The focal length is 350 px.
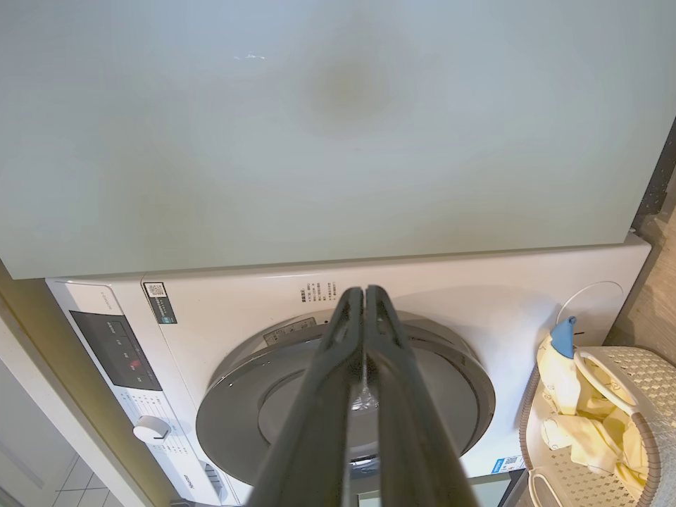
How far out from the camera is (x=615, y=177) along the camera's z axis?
0.39 meters

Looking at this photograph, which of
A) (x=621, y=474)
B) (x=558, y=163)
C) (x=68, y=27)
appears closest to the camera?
(x=68, y=27)

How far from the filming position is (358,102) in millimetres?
336

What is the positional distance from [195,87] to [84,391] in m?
0.47

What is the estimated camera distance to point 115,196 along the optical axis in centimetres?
37.1

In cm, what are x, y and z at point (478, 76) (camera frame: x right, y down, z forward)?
(13.9, -17.6, 32.6)

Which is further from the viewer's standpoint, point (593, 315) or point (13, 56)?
point (593, 315)

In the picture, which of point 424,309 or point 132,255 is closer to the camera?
point 132,255

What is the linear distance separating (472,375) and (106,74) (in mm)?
553

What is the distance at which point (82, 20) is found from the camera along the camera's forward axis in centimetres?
29.5

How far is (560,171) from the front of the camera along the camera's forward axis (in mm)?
378

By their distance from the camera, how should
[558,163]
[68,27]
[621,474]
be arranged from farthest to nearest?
[621,474]
[558,163]
[68,27]

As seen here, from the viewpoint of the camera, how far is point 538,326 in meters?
0.50

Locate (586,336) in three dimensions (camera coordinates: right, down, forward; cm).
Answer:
(40.5, 13.7, 52.3)

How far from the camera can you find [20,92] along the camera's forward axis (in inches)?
12.54

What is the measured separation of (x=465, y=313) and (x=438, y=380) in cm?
11.1

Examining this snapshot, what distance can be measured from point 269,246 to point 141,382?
12.04 inches

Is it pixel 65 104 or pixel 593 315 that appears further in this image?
pixel 593 315

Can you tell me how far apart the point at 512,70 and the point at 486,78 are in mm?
28

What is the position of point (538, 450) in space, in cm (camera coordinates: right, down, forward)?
(36.0, 35.5, 58.0)

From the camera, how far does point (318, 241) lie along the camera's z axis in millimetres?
410

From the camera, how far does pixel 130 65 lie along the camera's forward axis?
31.3cm
